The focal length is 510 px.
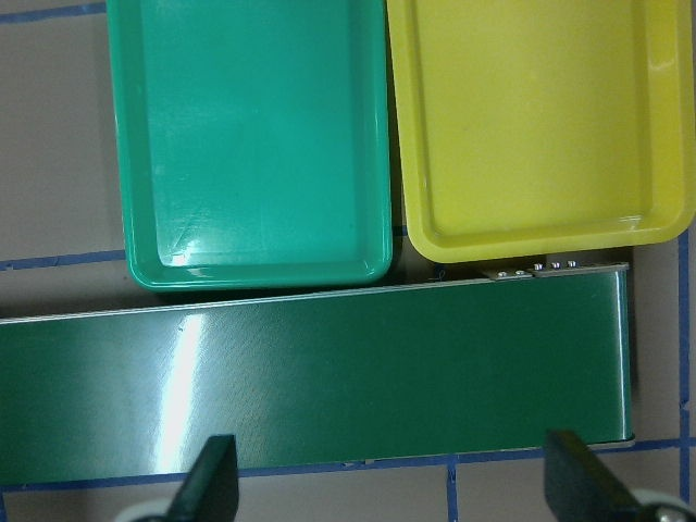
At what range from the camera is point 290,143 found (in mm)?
487

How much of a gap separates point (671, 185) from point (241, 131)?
405mm

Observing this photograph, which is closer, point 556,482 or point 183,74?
point 556,482

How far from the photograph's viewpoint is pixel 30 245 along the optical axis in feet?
1.671

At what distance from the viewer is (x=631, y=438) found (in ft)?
1.442

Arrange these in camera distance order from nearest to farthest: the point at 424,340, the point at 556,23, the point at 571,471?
the point at 571,471, the point at 424,340, the point at 556,23

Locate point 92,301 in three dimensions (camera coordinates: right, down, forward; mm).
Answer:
(-261, 41, 513)

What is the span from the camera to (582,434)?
0.439 meters

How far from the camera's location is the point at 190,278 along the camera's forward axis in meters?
0.491

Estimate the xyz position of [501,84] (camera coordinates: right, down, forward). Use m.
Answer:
(0.143, -0.167, 0.477)

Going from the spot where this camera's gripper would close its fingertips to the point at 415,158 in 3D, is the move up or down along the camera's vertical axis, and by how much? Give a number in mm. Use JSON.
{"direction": "up", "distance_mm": 152}

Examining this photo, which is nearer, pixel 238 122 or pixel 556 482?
pixel 556 482

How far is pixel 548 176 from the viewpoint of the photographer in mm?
485

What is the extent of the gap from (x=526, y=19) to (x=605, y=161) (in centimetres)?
15.3

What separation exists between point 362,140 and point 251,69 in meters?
0.125

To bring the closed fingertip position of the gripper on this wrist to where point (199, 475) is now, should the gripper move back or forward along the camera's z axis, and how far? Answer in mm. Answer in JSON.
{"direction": "back", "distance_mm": 40}

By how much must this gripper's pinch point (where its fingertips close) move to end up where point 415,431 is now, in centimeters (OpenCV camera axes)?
(4.6, 9.2, 28.3)

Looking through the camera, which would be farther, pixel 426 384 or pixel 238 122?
pixel 238 122

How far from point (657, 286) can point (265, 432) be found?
0.399 meters

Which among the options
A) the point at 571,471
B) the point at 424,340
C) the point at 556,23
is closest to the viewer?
the point at 571,471

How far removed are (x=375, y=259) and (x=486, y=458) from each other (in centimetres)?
23.6

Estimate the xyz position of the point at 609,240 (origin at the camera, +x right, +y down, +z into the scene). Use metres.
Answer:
(0.236, -0.018, 0.460)

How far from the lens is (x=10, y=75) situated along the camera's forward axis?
491mm

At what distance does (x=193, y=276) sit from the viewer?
0.493 m

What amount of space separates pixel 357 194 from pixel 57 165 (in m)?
0.298

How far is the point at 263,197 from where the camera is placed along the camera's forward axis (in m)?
0.494

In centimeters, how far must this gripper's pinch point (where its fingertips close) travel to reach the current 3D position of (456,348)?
28.7
